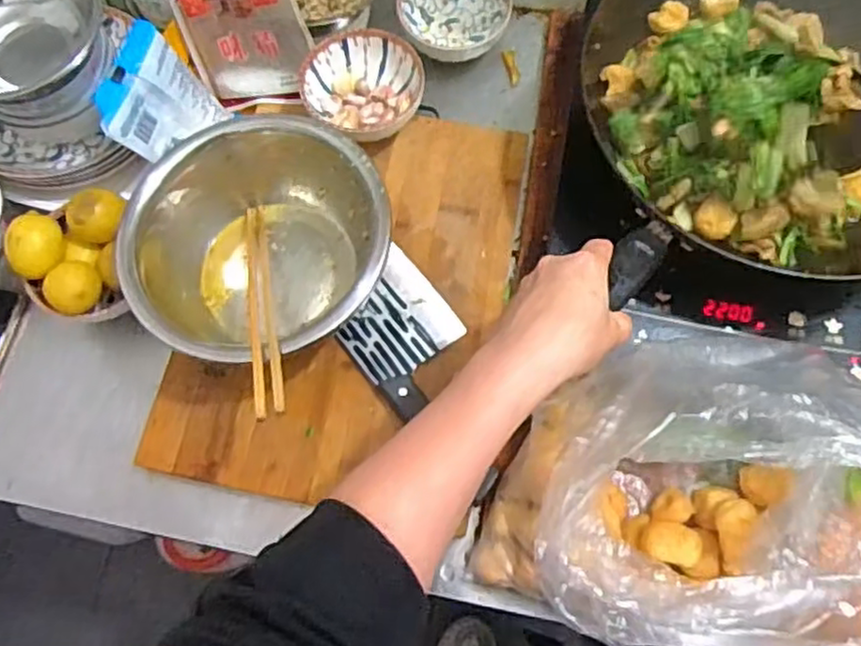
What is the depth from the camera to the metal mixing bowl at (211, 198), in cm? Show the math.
Edges: (116, 239), (392, 239)
Real size across the line of sight ≈ 23.3 cm
Apparent size = 392 - 116 = 276 px
Focal length ≈ 710 px
Depth = focal length * real size / apparent size = 710 * 23.3 / 276 = 59.9 cm
